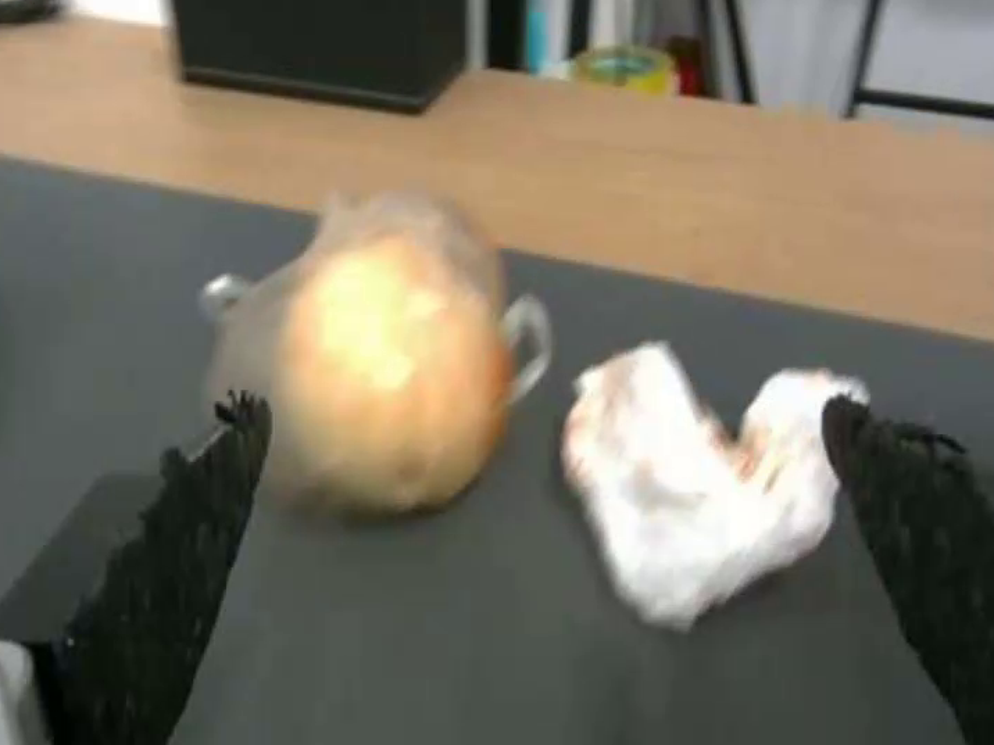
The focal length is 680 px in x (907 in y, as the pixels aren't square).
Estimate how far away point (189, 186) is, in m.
0.373
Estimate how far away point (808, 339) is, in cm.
27.5
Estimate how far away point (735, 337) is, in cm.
27.2
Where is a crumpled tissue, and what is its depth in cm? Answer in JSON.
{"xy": [694, 491], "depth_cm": 17.9}
